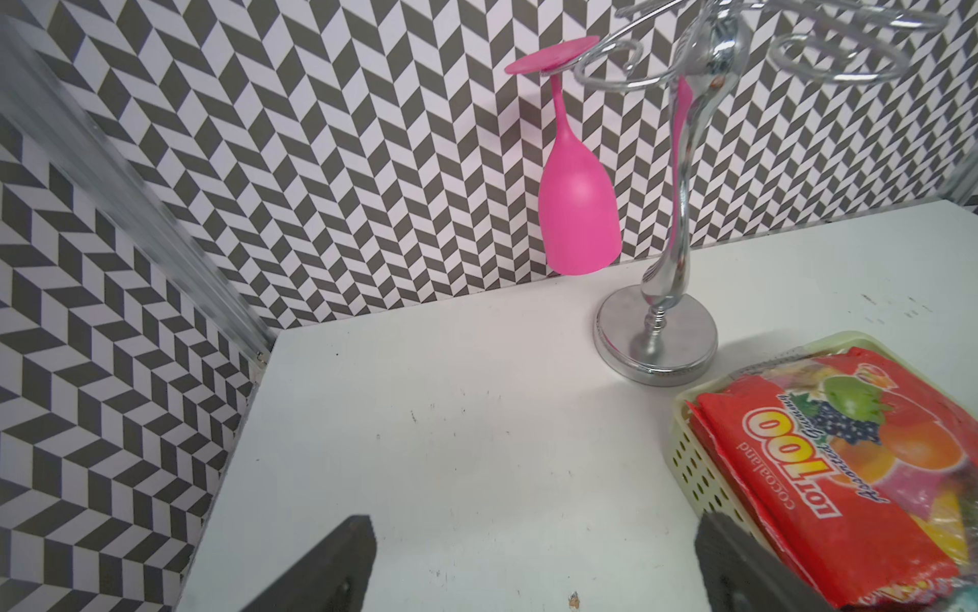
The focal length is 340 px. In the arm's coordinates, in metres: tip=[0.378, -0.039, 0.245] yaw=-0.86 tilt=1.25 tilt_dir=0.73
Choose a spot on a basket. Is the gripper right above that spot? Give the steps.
Basket: pixel (708, 491)
Going straight down, the gripper lands: below the image
Gap right in the image ~ 0.138 m
Gap up in the image ~ 0.076 m
Image right, in the arm's axes = (cos(yaw), sin(yaw)) = (cos(-0.86), sin(-0.86)) = (0.652, -0.758)
Image up, in the arm's axes = (-sin(yaw), cos(yaw)) = (0.758, 0.652)
Move = gap right * image right + gap up * image up = 0.138 * (0.652, -0.758) + 0.076 * (0.758, 0.652) = (0.148, -0.055) m
Target = tip + move = (0.378, -0.039) + (0.148, -0.055) = (0.526, -0.094) m
Length of the move = sqrt(0.148**2 + (-0.055)**2) = 0.158 m
Lined up (within 0.02 m)? 0.158 >= 0.02, so no
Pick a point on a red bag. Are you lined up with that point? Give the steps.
Red bag: pixel (843, 447)
Going straight down, the gripper lands: below the image
Gap right in the image ~ 0.206 m
Gap up in the image ~ 0.076 m
Image right, in the arm's axes = (cos(yaw), sin(yaw)) = (cos(-0.86), sin(-0.86)) = (0.652, -0.758)
Image up, in the arm's axes = (-sin(yaw), cos(yaw)) = (0.758, 0.652)
Move = gap right * image right + gap up * image up = 0.206 * (0.652, -0.758) + 0.076 * (0.758, 0.652) = (0.192, -0.107) m
Target = tip + move = (0.378, -0.039) + (0.192, -0.107) = (0.570, -0.146) m
Length of the move = sqrt(0.192**2 + (-0.107)**2) = 0.220 m
Lined up (within 0.02 m)? 0.220 >= 0.02, so no
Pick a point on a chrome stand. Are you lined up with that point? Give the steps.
Chrome stand: pixel (653, 326)
Going straight down, the gripper lands: below the image
Gap right in the image ~ 0.146 m
Gap up in the image ~ 0.256 m
Image right, in the arm's axes = (cos(yaw), sin(yaw)) = (cos(-0.86), sin(-0.86)) = (0.652, -0.758)
Image up, in the arm's axes = (-sin(yaw), cos(yaw)) = (0.758, 0.652)
Move = gap right * image right + gap up * image up = 0.146 * (0.652, -0.758) + 0.256 * (0.758, 0.652) = (0.289, 0.056) m
Target = tip + move = (0.378, -0.039) + (0.289, 0.056) = (0.667, 0.017) m
Length of the move = sqrt(0.289**2 + 0.056**2) = 0.294 m
Lined up (within 0.02 m)? 0.294 >= 0.02, so no
